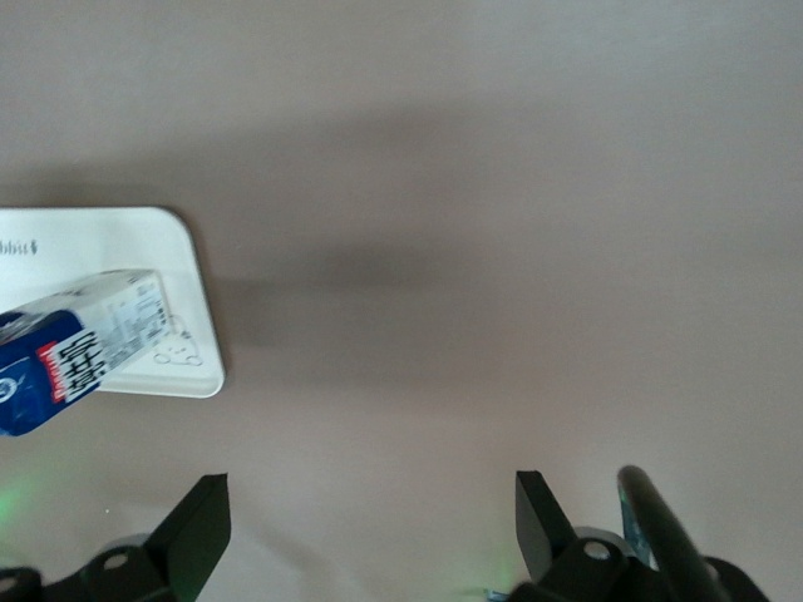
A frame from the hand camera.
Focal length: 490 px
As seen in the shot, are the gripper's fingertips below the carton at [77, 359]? Yes
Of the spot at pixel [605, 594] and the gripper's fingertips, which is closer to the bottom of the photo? The spot at pixel [605, 594]
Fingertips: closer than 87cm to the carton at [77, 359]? Yes
